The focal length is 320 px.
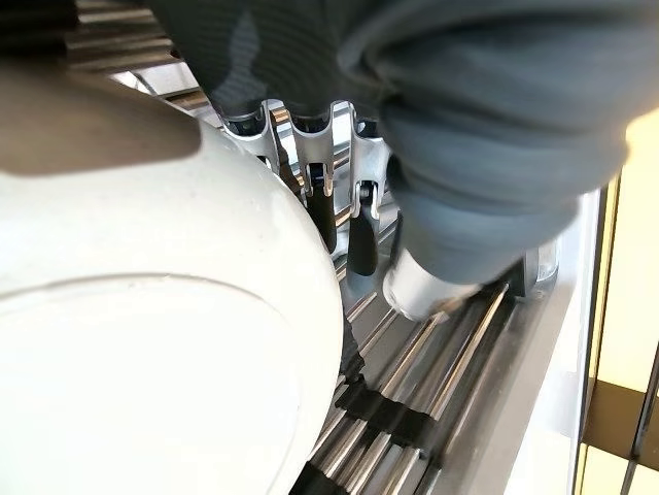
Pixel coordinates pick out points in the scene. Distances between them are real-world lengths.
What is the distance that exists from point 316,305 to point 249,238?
3.0 centimetres

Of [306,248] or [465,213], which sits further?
[306,248]

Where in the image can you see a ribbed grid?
(413, 413)

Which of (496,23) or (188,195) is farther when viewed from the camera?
(188,195)

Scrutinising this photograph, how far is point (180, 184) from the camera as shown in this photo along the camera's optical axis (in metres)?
0.074

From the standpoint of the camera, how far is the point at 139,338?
0.219 ft

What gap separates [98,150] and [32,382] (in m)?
0.047

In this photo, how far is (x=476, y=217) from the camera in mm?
62

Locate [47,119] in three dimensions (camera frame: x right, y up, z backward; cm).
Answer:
(-6.1, 3.1, -6.7)

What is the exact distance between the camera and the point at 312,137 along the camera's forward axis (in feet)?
0.353

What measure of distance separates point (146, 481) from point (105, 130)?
8.4 cm

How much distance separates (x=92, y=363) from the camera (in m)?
0.063

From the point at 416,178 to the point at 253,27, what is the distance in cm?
4.3

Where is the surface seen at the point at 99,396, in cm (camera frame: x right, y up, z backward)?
(-5.3, -2.9, -7.3)

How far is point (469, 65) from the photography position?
44mm

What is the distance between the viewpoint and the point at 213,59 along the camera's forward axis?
0.072 m

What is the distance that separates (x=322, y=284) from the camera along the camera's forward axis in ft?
0.332

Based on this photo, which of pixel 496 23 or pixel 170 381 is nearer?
pixel 496 23
